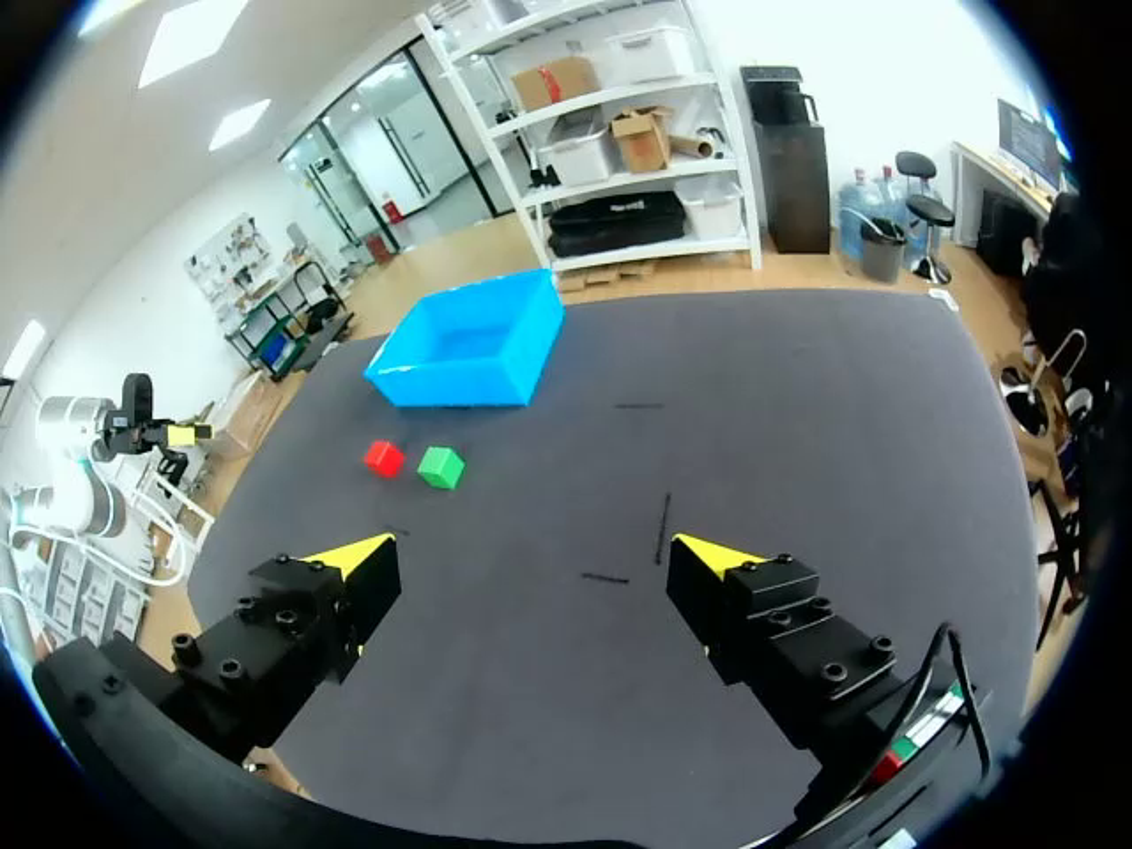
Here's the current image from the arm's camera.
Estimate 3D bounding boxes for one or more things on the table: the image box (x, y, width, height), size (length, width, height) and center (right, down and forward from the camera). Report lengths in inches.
1. green cube: [417, 446, 48, 44]; [1.3, 1.2, 1.1]; [-4.8, 1.8, 14.2] in

